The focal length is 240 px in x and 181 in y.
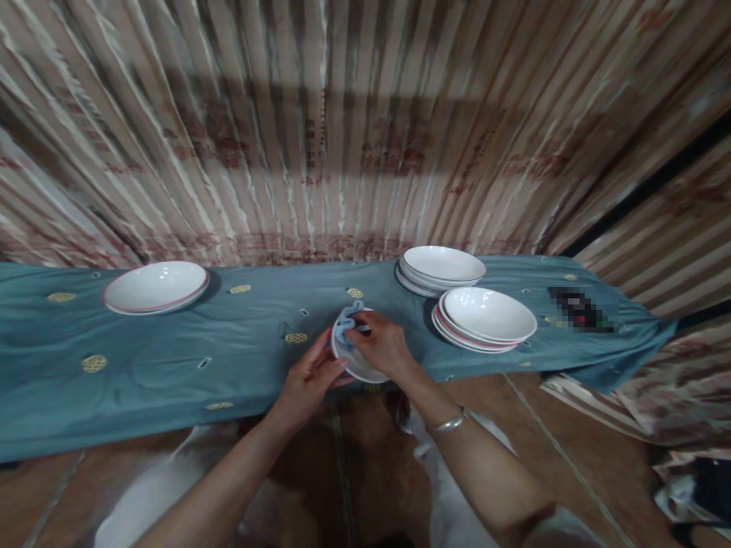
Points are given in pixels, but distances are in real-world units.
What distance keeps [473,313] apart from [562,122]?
1013mm

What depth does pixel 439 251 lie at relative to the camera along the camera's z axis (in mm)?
561

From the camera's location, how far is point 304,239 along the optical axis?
1111 mm

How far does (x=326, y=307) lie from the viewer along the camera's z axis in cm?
50.1

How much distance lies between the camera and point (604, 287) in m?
0.60

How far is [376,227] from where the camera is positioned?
1.06 metres

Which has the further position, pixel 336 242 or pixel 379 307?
pixel 336 242

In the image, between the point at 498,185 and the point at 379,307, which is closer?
the point at 379,307

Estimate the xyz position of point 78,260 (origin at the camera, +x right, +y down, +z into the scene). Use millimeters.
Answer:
(-1154, -73, 962)

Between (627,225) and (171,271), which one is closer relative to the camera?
(171,271)

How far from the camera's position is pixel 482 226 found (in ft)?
3.78

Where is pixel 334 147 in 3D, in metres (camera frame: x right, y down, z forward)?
(-0.102, -0.543, 0.809)

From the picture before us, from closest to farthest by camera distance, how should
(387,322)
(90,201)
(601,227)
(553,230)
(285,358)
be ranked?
(387,322), (285,358), (601,227), (90,201), (553,230)

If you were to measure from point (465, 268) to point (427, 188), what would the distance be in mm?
595

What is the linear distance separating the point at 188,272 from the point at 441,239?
981 millimetres

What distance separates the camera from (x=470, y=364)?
0.44 m

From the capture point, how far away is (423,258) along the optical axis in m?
0.54

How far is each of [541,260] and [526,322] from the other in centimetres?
45.8

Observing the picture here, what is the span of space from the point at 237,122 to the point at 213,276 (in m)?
0.59

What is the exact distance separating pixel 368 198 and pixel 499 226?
63.7 cm

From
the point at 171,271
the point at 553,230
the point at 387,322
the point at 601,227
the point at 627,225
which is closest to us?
the point at 387,322

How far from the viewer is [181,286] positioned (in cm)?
44.0

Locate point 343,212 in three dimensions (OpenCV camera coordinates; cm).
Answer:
(-9.6, -34.6, 105.0)
